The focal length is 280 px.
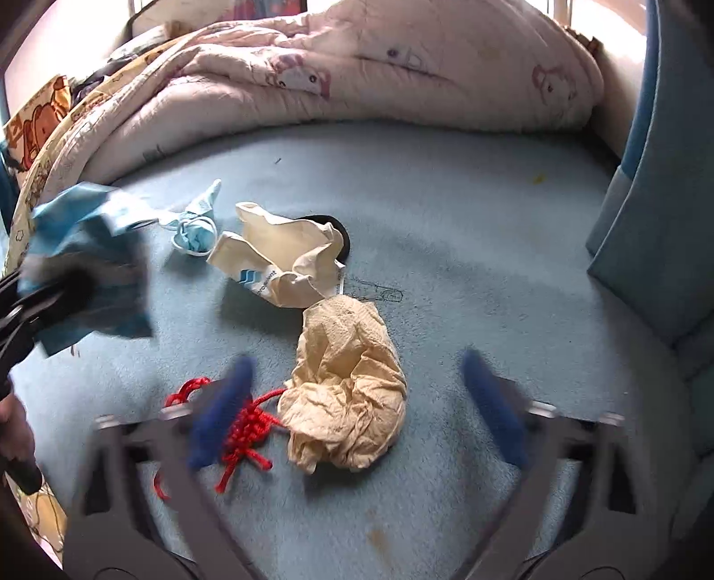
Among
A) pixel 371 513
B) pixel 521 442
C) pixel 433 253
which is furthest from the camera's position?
pixel 433 253

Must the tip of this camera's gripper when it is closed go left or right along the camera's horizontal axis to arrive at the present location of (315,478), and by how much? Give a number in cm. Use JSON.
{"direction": "left", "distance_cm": 2.0}

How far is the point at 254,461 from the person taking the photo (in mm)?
100

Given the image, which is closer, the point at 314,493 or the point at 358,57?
the point at 314,493

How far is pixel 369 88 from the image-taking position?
28.3cm

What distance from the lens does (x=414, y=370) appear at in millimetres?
127

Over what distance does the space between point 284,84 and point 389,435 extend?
420mm

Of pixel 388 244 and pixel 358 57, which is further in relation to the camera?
pixel 358 57

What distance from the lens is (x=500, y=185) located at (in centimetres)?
22.6

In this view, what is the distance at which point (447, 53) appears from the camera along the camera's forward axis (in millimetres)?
218

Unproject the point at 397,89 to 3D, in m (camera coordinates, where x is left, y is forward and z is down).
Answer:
(-0.047, 0.273, -0.234)

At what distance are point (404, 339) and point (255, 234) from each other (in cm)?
10.0

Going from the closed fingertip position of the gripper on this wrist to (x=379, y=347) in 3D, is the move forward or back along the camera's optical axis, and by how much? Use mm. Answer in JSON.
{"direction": "back", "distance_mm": 27}

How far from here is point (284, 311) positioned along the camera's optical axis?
15.4 cm

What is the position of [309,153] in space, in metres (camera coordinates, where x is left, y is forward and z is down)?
(0.056, 0.287, -0.147)

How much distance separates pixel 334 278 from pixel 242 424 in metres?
0.085

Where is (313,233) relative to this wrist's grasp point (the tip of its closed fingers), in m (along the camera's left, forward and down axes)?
(0.024, 0.007, -0.061)

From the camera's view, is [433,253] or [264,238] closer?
[264,238]

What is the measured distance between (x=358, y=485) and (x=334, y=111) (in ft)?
1.338

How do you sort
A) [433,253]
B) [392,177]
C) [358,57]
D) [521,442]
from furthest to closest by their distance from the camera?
[358,57]
[392,177]
[433,253]
[521,442]

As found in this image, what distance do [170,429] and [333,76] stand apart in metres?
0.385

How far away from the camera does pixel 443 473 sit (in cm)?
9.4

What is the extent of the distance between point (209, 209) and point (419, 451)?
209 mm

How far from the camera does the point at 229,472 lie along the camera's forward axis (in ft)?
0.308

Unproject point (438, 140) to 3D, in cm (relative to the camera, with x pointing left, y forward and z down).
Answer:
(-9.8, 29.5, -17.3)

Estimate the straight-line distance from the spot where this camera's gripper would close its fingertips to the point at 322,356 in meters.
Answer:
0.030

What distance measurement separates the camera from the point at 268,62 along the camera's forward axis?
300 millimetres
